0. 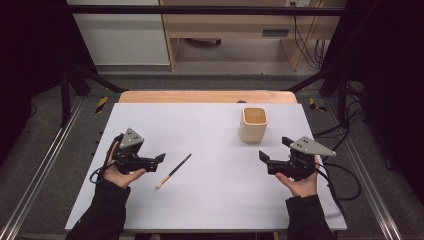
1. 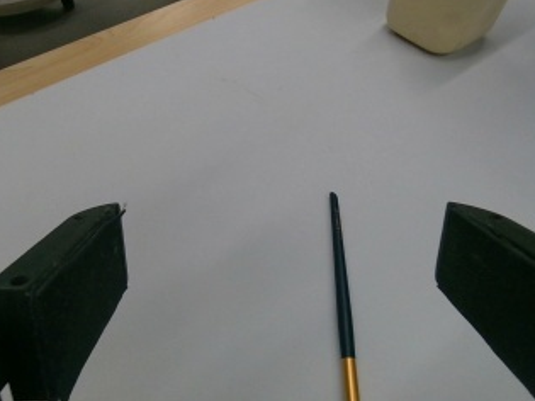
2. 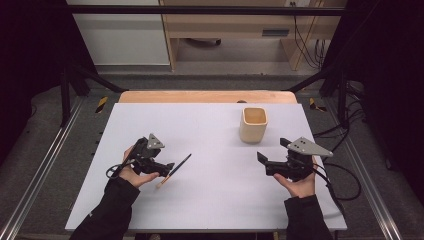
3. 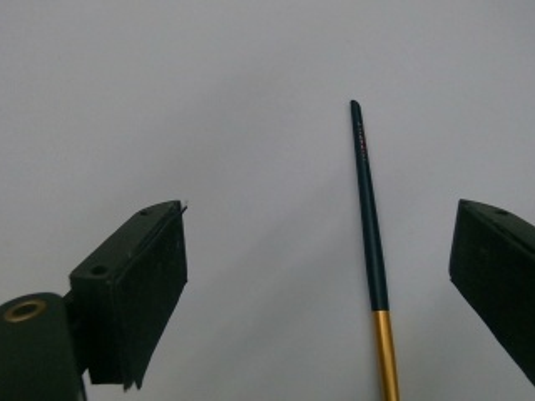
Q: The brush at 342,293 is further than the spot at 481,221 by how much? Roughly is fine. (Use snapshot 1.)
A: 13 centimetres
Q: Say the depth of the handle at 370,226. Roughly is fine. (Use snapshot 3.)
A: 17 centimetres
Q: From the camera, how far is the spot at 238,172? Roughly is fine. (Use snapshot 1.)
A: 28 centimetres
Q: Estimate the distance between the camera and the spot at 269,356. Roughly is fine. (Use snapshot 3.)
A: 16 centimetres
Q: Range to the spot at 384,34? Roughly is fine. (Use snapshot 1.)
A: 38 centimetres
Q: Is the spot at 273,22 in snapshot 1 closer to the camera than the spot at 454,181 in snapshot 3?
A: No
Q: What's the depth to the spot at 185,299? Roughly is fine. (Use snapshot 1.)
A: 22 centimetres
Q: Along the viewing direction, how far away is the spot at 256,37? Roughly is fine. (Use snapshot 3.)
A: 23 centimetres
